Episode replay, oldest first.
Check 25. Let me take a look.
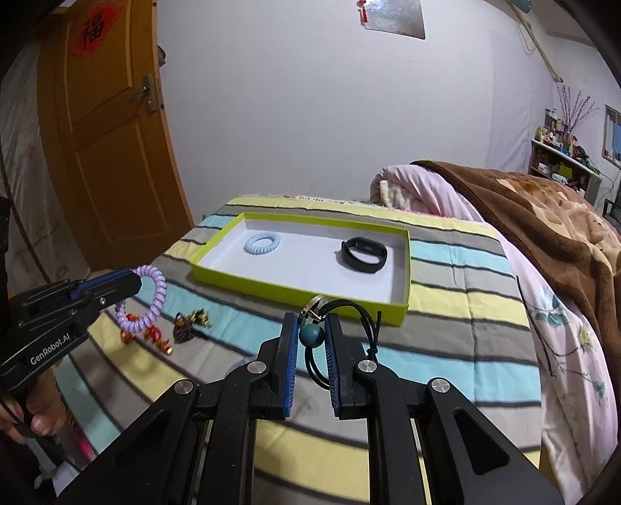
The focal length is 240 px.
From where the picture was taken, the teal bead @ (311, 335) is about 10.8 cm away.
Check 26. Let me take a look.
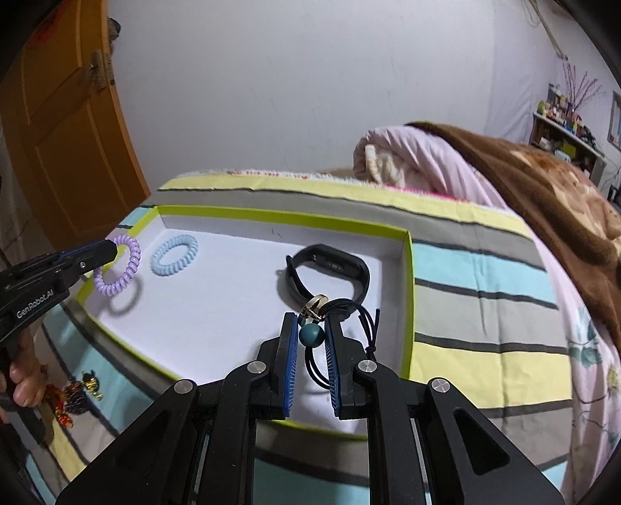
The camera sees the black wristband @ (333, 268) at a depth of 18.7 cm.
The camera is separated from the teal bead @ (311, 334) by 10.8 cm.
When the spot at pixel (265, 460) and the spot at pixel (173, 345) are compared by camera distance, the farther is the spot at pixel (173, 345).
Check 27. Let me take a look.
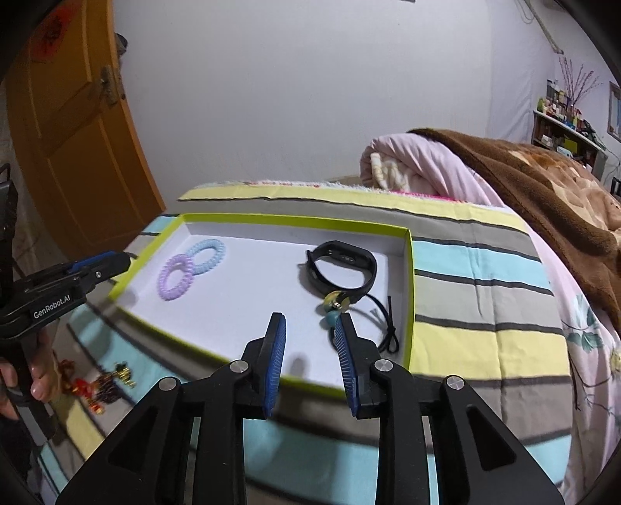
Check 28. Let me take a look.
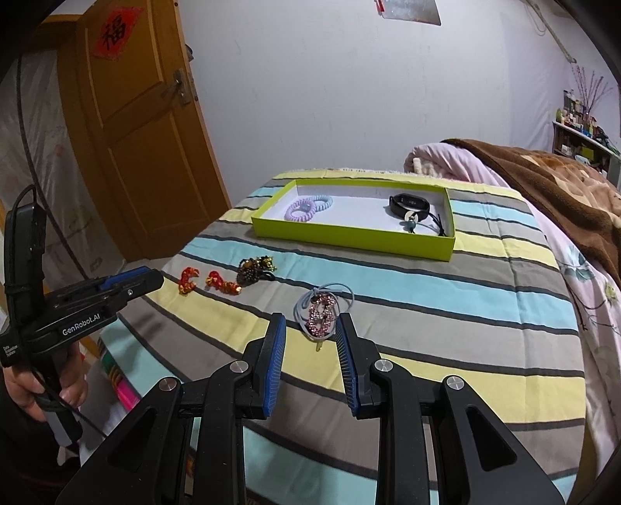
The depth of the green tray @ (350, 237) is 28.7 cm.
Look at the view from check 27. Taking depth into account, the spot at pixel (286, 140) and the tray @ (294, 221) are 104.0 cm apart.
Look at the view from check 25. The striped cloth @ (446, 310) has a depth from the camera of 24.3 cm.
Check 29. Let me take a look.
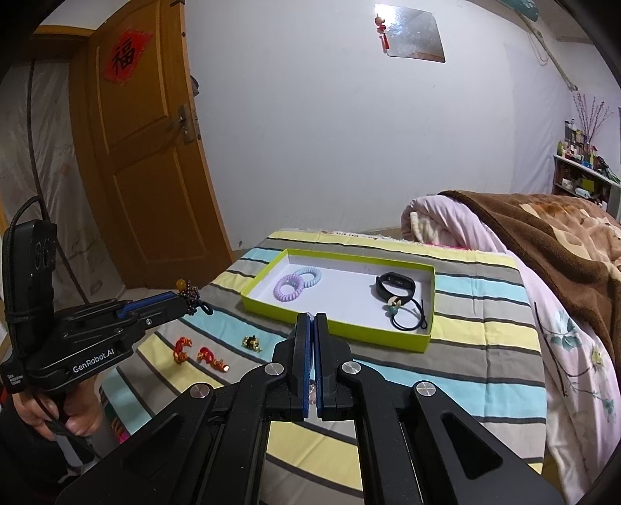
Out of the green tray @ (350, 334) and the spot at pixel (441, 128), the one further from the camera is the spot at pixel (441, 128).
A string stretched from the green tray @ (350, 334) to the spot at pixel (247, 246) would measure 136.3 cm.
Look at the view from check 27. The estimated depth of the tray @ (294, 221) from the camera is 24.2 cm.
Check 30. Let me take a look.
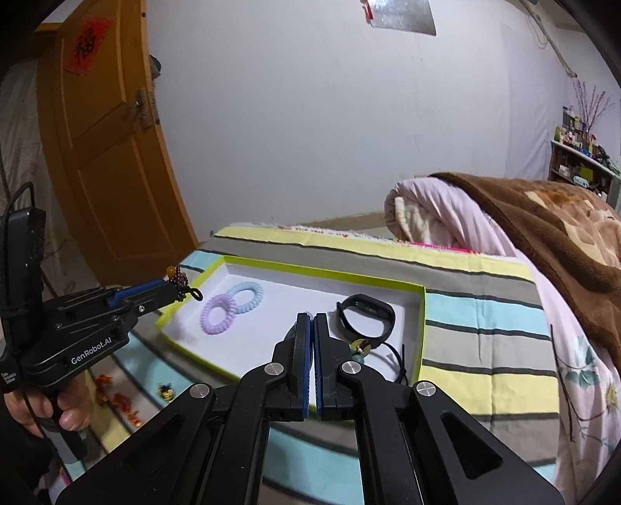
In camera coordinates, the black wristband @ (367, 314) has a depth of 25.5 cm.
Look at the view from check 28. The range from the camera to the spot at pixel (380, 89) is 104.1 cm.
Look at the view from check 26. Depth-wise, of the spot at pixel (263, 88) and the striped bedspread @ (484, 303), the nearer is the striped bedspread @ (484, 303).
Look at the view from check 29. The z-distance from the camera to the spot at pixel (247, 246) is 156.0 cm.
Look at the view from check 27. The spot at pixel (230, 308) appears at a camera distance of 20.3 cm.
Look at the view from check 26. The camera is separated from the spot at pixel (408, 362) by 10.9 cm.
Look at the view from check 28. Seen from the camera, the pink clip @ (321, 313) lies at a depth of 22.8 cm.
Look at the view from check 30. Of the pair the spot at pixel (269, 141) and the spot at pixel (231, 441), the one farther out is the spot at pixel (269, 141).
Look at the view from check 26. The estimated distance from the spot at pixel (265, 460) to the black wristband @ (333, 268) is 14.6 cm.
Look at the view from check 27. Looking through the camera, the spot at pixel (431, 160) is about 42.9 cm away.
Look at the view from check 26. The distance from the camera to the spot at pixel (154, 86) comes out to 73.0 cm.
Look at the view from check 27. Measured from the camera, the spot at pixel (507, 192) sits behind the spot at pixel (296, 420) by 21.9 cm.
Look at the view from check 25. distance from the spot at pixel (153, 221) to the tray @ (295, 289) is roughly 112.9 cm
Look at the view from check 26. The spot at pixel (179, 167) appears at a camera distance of 106.7 cm.
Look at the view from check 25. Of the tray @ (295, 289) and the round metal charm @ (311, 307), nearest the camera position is the round metal charm.
